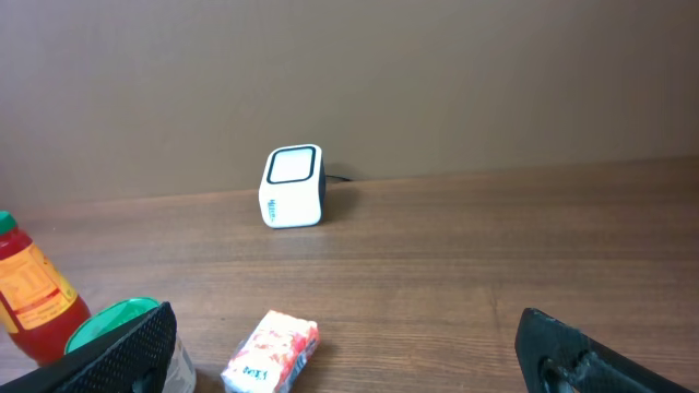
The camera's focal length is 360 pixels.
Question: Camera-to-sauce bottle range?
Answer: 33.0cm

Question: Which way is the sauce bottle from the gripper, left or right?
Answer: left

